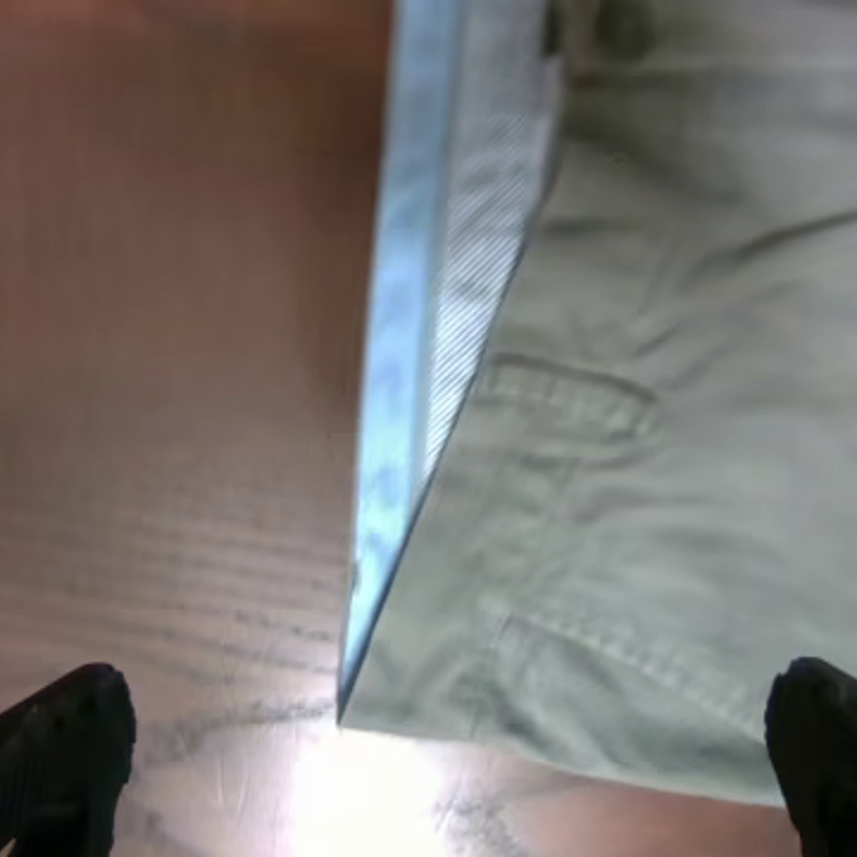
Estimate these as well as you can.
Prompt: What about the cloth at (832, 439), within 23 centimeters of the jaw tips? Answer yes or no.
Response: yes

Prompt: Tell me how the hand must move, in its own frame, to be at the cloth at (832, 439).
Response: right by 10.6 centimeters, then down by 2.5 centimeters, then forward by 12.2 centimeters

